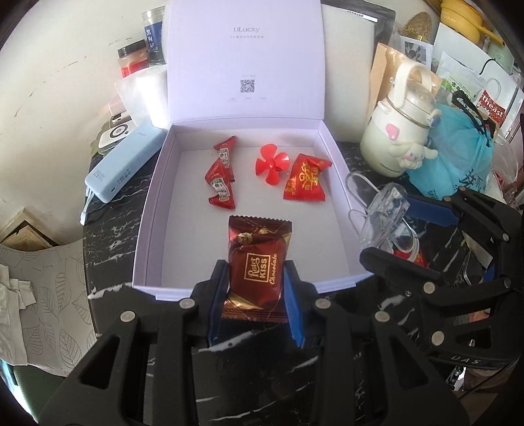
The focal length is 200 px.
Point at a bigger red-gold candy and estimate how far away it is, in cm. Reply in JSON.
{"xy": [305, 180], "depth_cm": 24.7}
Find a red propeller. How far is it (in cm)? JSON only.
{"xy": [272, 164], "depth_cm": 25.4}
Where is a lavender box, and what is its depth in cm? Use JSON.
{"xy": [149, 210], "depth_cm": 18.8}
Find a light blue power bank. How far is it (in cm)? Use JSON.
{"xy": [124, 164], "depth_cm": 25.2}
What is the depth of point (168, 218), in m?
0.23
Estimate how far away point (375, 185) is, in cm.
28.2
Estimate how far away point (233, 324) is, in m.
0.18
